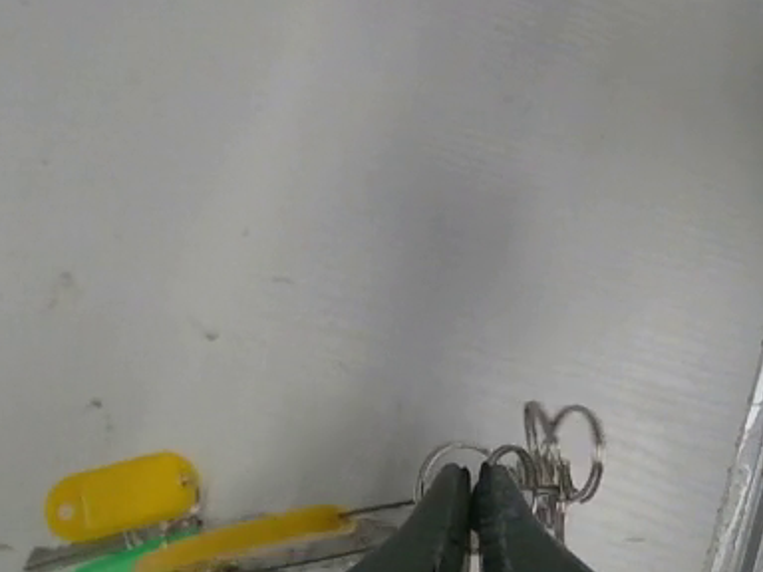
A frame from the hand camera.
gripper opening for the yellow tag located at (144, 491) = 2cm.
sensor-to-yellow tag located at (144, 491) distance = 25cm.
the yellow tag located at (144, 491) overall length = 5cm.
